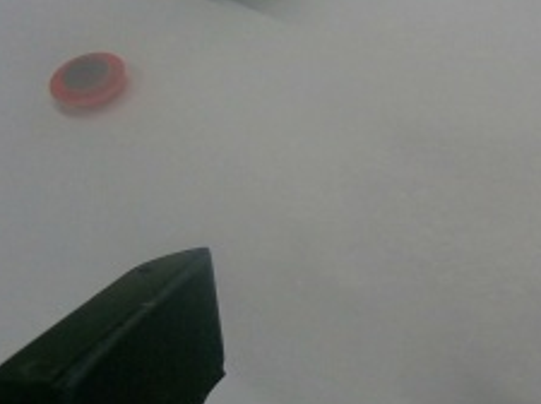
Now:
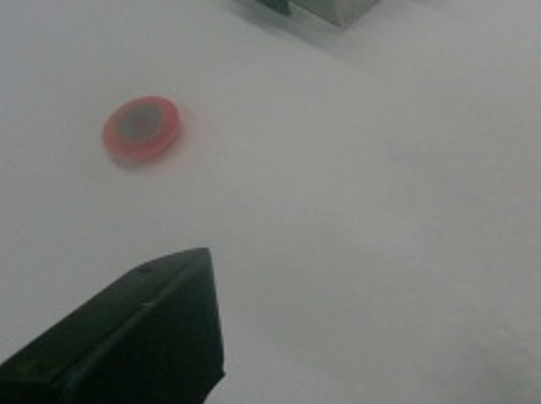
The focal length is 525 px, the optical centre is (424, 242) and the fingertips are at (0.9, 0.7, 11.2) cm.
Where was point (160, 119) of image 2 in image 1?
[106, 73]
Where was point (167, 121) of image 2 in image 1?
[113, 75]
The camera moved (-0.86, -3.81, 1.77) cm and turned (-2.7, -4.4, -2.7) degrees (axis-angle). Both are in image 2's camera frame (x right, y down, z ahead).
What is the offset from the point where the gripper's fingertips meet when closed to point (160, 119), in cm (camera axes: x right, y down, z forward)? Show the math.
Same point in image 1: (106, 73)
Lens distortion: small
Without the rotation = (106, 73) rotated by (2.7, 4.4, 2.7) degrees = (163, 39)
Disparity in y = 39 − 119 = -80 px
Pixels from centre = 39 − 242 = -203 px
Depth = (focal length × move down − pixels from centre × move ahead) / disparity = (525 × (-3.81) − (-203) × 1.77) / (-80) = (-2000.25 − (-359.31)) / (-80) = -1640.94 / (-80) = 20.5 cm
Right of the camera = (x − centre x) × depth / focal length = (160 − 424) × 20.5 / 525 = -10.3 cm
Down from the camera = (y − centre y) × depth / focal length = (119 − 242) × 20.5 / 525 = -4.8 cm
From the fingertips = (right, down, depth) − fingertips = (-10.3, -4.8, 20.5) − (0.9, 0.7, 11.2) = (-11.2, -5.5, 9.3) cm
Between the fingers? no
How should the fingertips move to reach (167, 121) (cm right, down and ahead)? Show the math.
Same point in image 1: (113, 75)
Lens distortion: small
Without the rotation = (113, 75) rotated by (2.7, 4.4, 2.7) degrees = (169, 41)
Disparity in y = 41 − 121 = -80 px
Pixels from centre = 41 − 242 = -201 px
Depth = (focal length × move down − pixels from centre × move ahead) / disparity = (525 × (-3.81) − (-201) × 1.77) / (-80) = (-2000.25 − (-355.77)) / (-80) = -1644.48 / (-80) = 20.6 cm
Right of the camera = (x − centre x) × depth / focal length = (167 − 424) × 20.6 / 525 = -10.1 cm
Down from the camera = (y − centre y) × depth / focal length = (121 − 242) × 20.6 / 525 = -4.7 cm
From the fingertips = (right, down, depth) − fingertips = (-10.1, -4.7, 20.6) − (0.9, 0.7, 11.2) = (-11.0, -5.4, 9.4) cm
Between the fingers? no
